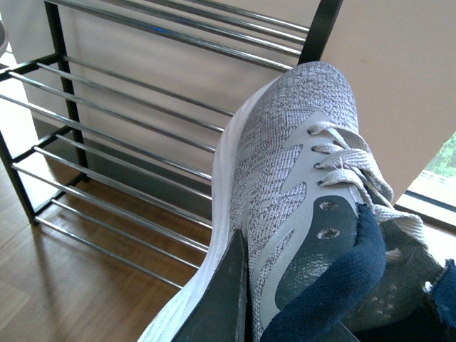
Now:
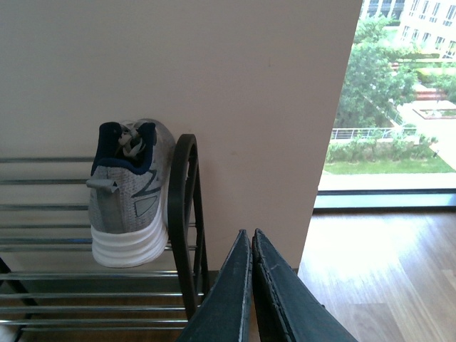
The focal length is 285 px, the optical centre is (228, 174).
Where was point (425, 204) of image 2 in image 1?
out of view
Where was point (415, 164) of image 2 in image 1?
out of view
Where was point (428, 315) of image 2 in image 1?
out of view
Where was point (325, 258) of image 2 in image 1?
hidden
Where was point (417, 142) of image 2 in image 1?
out of view
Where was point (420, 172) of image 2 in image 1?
out of view
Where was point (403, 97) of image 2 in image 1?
out of view
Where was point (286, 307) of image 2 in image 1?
on the gripper
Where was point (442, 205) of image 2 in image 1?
out of view
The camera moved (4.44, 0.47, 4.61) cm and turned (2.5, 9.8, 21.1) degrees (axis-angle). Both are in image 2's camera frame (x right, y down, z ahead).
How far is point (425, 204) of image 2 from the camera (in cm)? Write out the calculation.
In image 1: out of view, so can't triangulate
Depth ≈ 118.5 cm
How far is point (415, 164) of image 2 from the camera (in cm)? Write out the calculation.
In image 1: out of view, so can't triangulate
Depth ≈ 116.4 cm
